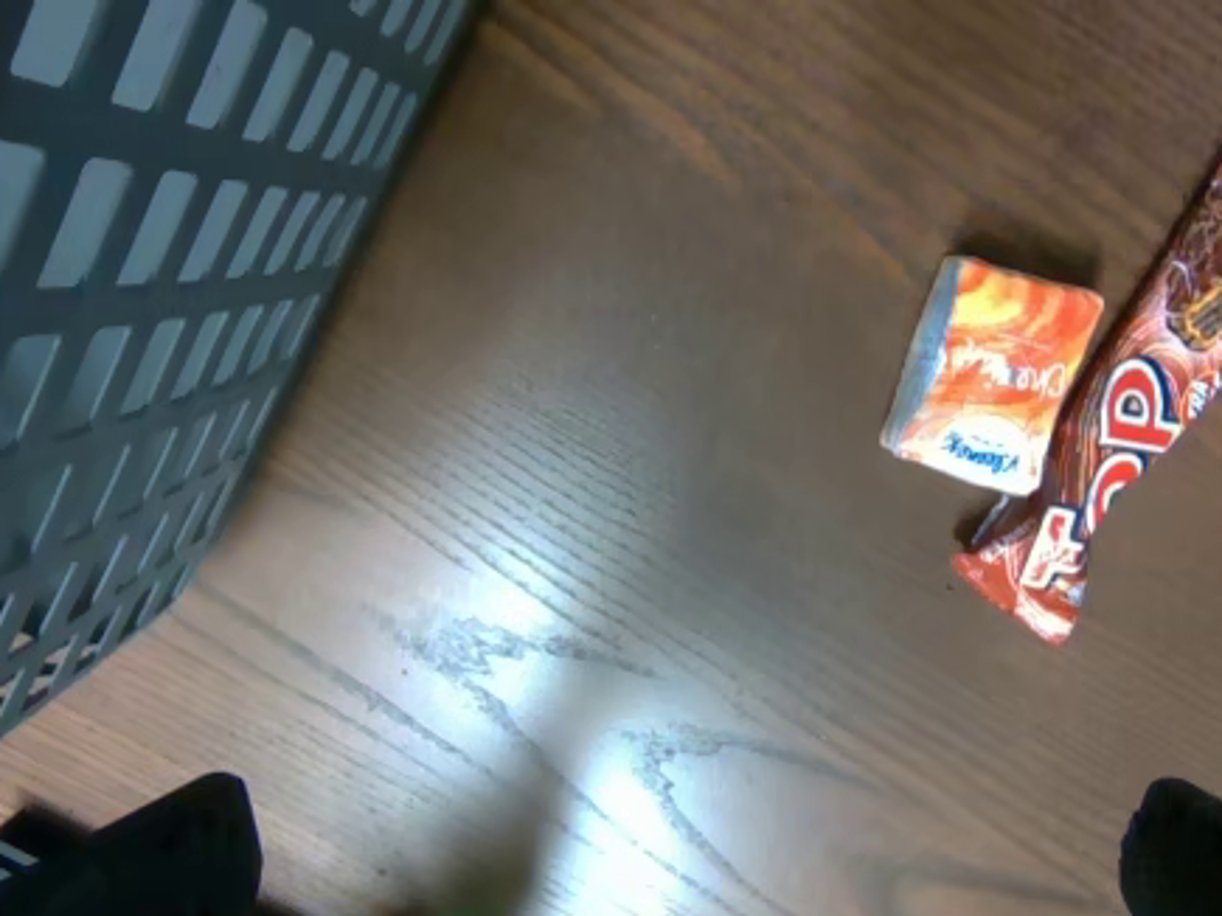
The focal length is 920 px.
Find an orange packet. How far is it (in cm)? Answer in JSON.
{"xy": [1004, 327], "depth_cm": 30.8}
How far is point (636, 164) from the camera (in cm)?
33.6
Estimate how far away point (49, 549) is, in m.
0.228
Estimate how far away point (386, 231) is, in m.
0.348
